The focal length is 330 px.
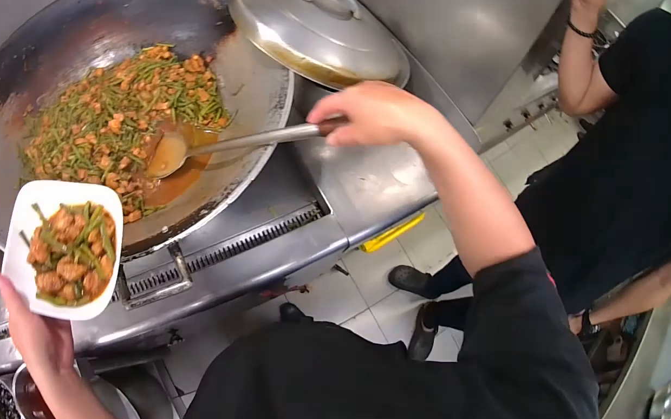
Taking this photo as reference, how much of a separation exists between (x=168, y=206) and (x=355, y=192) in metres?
0.426

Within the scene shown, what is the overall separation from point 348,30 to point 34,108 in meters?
0.743

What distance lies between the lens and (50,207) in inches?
11.15

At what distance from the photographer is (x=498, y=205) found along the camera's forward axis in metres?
0.323

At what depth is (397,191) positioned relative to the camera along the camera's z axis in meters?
0.814

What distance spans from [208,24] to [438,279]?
1450 mm

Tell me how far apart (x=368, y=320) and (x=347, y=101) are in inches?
53.23

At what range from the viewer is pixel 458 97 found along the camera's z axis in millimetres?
726

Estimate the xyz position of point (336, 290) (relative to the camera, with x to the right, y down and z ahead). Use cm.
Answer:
(0.9, 38.1, 154.0)

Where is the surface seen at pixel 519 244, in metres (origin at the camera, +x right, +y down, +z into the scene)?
(0.209, 0.044, 0.334)

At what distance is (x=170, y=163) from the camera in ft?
1.844

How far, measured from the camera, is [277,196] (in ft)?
2.620

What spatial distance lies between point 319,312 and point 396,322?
38.0cm

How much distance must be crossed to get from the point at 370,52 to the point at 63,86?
0.725m

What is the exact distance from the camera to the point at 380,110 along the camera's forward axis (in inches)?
13.20

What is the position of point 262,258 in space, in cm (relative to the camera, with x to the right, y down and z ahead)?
(-15.2, 10.4, 68.8)

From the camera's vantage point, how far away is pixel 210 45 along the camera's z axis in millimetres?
660

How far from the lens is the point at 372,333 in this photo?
4.959 ft
